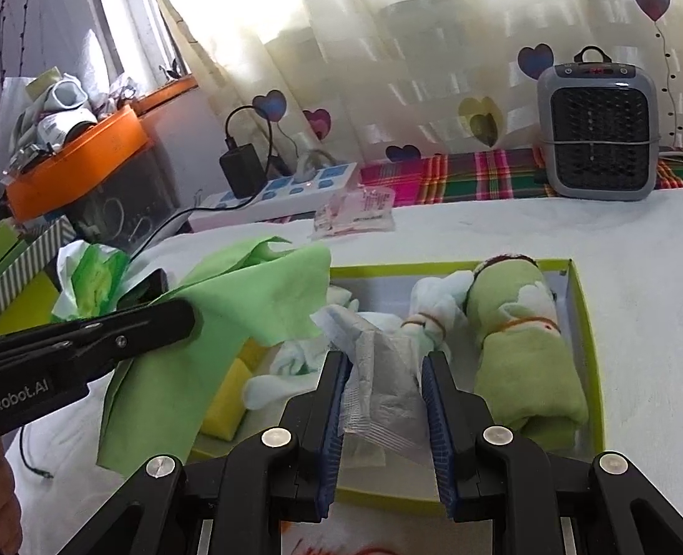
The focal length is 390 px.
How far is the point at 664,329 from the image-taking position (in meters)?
0.175

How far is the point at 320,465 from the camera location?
7.2cm

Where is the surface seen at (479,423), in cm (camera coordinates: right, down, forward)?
(3.1, 3.4, 8.0)

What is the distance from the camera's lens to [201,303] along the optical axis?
6.36 inches

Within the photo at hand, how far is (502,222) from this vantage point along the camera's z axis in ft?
1.057

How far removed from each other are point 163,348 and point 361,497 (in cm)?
10.7

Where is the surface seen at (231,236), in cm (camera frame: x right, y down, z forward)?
(-13.3, -4.9, 44.8)

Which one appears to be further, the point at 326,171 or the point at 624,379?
the point at 326,171

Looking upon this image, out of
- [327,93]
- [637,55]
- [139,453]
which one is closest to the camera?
[139,453]

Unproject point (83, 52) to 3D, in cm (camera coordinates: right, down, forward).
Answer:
(-46.6, -38.3, 47.4)

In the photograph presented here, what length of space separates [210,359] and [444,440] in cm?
11.9

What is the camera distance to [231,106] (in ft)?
1.613

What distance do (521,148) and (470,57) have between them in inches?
5.38

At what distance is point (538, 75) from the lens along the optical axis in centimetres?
35.4

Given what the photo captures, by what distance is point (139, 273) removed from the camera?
1.474 feet

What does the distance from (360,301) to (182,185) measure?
1.748 ft

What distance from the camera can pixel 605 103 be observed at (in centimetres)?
24.8

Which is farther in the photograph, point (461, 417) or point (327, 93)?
point (327, 93)

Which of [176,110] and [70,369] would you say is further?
[176,110]

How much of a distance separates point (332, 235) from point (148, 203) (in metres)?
0.432

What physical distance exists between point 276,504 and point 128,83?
2.135ft

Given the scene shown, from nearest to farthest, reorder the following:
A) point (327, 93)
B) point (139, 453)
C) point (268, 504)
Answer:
point (268, 504), point (139, 453), point (327, 93)

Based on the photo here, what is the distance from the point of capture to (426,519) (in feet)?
0.504
